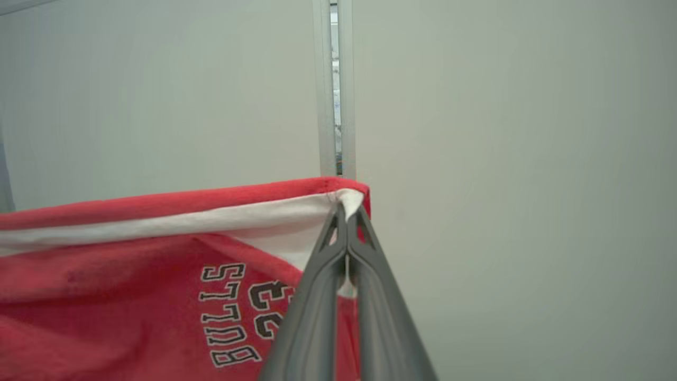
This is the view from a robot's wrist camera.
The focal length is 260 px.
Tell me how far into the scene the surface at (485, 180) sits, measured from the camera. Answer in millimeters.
roughly 553 millimeters
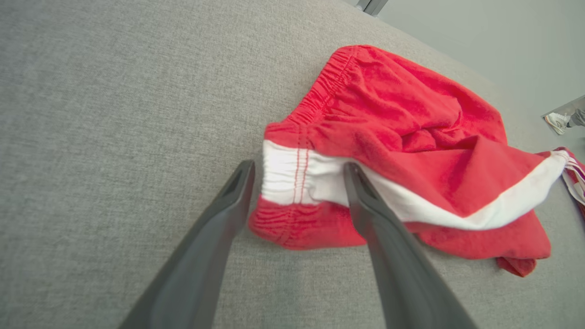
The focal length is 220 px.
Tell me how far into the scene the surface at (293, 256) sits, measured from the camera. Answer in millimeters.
roughly 128 millimeters
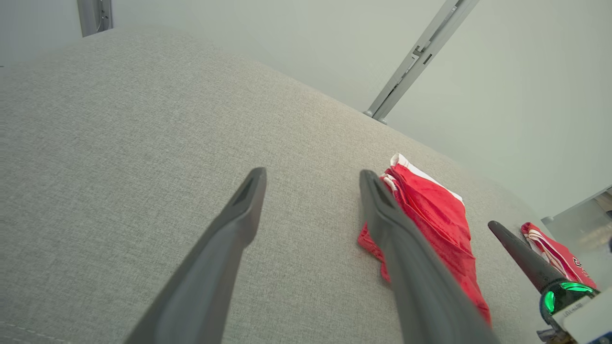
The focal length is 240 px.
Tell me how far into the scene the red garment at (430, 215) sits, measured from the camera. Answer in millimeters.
roughly 285 millimeters
